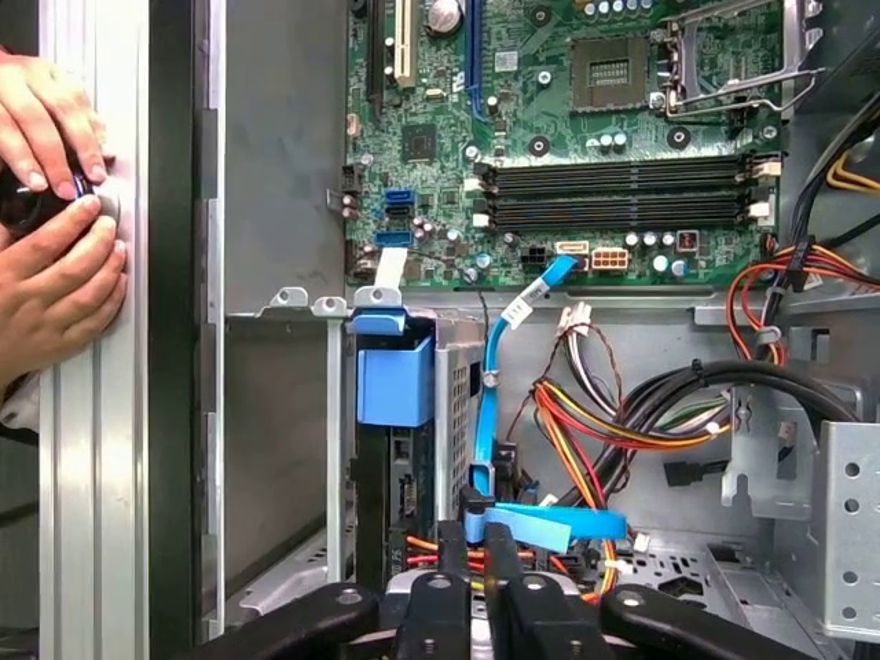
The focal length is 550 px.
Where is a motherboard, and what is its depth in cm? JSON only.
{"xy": [524, 131], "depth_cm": 31.4}
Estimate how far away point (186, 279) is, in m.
0.19
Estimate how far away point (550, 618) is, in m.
0.10
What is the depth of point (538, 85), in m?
0.31
